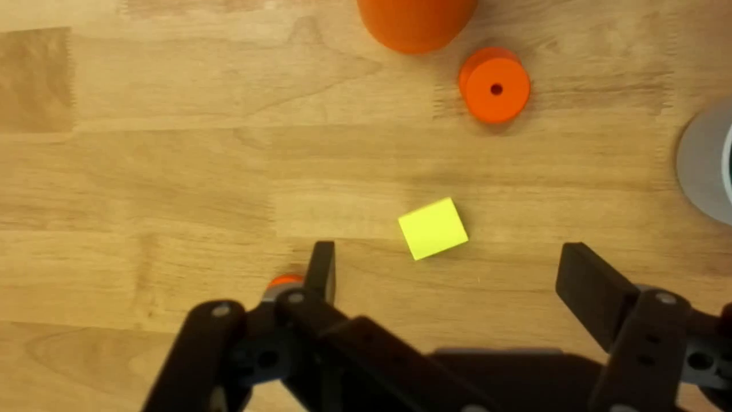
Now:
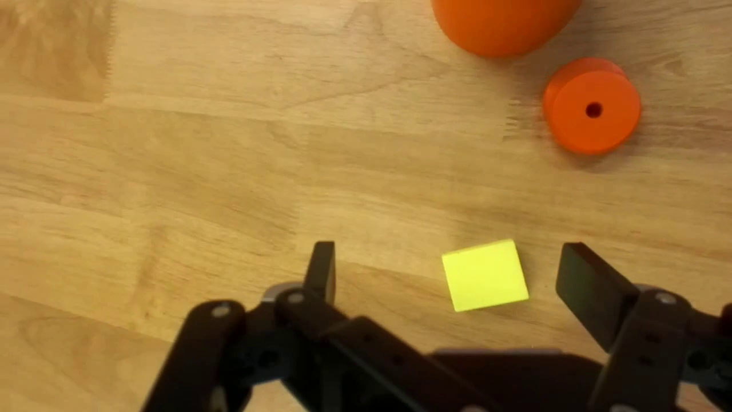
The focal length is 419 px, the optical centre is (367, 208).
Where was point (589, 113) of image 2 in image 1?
[493, 92]
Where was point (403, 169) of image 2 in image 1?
[356, 153]
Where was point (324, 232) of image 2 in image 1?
[298, 216]
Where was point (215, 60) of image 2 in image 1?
[176, 80]
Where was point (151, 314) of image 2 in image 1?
[154, 312]
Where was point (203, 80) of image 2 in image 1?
[168, 99]
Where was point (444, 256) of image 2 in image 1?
[399, 219]
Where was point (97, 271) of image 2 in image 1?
[95, 284]
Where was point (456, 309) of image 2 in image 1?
[415, 259]
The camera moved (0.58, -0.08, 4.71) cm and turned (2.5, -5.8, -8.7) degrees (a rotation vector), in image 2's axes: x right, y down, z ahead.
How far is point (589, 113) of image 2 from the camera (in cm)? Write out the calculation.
In image 1: (493, 92)
Lens distortion: small
Corrected for the turn = (493, 92) rotated by (-2.5, 5.8, 8.7) degrees = (555, 131)
Parallax in x = 555 − 589 = -34 px
Pixels from centre = 555 − 367 = 188 px
Depth = (focal length × move right − pixels from centre × move ahead) / parallax = (419 × 0.58 − 188 × 4.71) / (-34) = (243.02 − 885.48) / (-34) = -642.46 / (-34) = 18.9 cm
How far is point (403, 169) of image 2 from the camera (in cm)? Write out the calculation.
In image 1: (356, 153)
Lens distortion: small
Corrected for the turn = (356, 153) rotated by (-2.5, 5.8, 8.7) degrees = (405, 173)
Parallax in y = 173 − 169 = 4 px, too small to triangulate
Depth ≈ 23.1 cm
